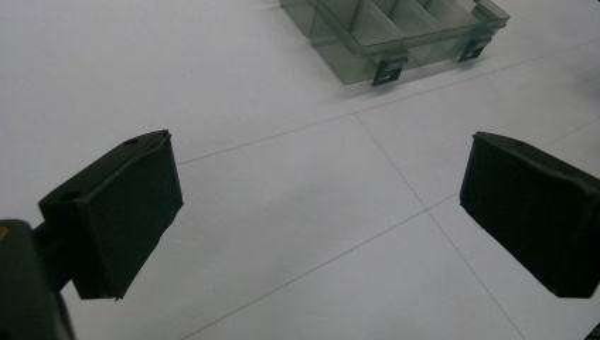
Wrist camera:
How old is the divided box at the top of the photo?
The photo can't show how old the box is.
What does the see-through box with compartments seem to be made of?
It seems to be made of translucent grey plastic.
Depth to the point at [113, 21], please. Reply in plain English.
Somewhere near 0.244m.
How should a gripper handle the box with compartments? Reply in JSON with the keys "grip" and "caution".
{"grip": "hold it gently by an outer wall and keep it level", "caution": "avoid squeezing hard or pulling on the latches"}
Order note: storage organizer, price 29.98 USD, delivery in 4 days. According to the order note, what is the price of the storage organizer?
The storage organizer's price is 29.98 USD.
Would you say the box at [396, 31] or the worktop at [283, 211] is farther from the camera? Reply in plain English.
I think the box.
